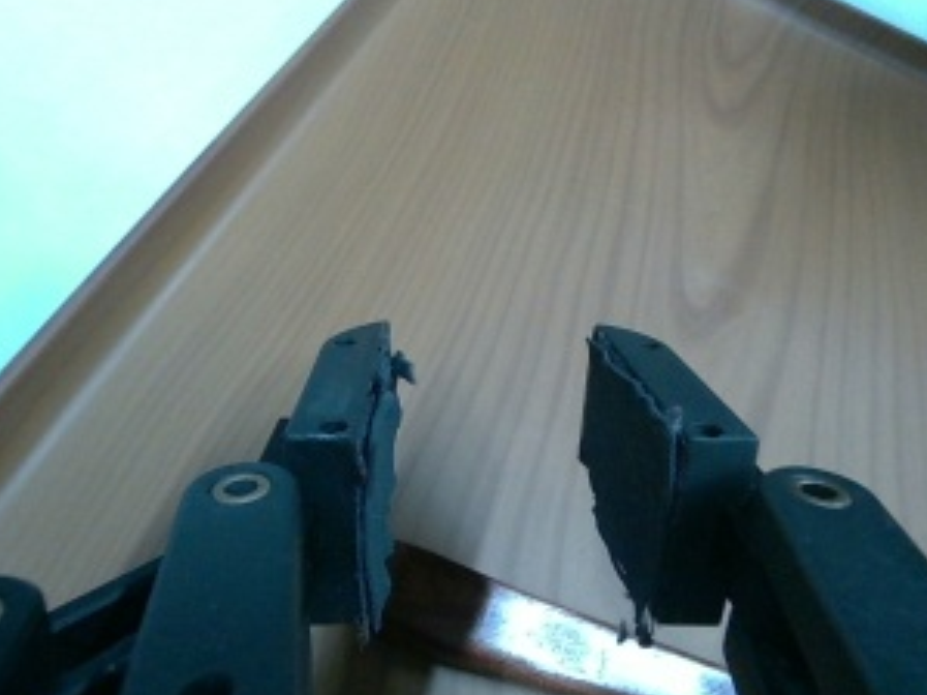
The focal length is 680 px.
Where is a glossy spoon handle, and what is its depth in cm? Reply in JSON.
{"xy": [547, 640], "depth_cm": 11.7}
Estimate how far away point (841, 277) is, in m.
0.200
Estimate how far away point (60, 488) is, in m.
0.114
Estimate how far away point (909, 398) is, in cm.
17.9
